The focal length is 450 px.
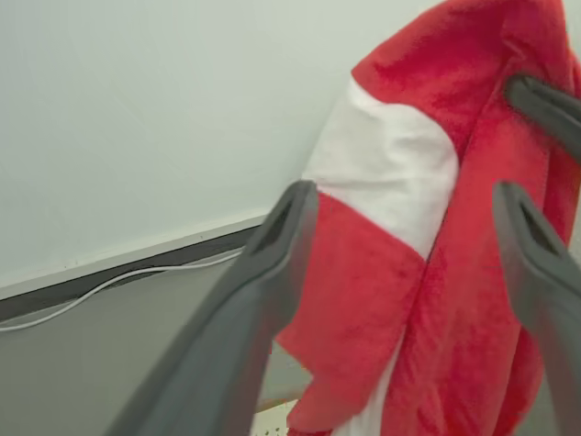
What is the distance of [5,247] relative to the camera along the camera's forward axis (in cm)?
65.3

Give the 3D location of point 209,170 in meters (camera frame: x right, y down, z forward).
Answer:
(-0.121, -0.074, 0.727)

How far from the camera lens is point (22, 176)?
0.609 metres

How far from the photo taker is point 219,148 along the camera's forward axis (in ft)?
2.335

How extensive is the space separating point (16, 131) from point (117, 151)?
11.1 centimetres

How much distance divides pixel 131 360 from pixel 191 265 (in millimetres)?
180

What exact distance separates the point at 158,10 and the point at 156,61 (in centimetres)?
6.4

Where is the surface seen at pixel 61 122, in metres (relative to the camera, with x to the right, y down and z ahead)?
(-0.271, -0.116, 0.590)

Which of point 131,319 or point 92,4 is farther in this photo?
point 131,319

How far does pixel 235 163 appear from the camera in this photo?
743mm

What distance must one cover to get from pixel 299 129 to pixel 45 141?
35.0cm

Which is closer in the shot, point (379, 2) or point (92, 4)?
point (92, 4)

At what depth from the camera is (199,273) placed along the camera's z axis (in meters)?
0.812

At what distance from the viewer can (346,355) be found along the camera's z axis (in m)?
0.147

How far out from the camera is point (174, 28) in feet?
1.897

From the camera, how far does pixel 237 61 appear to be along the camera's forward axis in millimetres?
639

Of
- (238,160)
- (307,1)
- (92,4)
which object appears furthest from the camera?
(238,160)
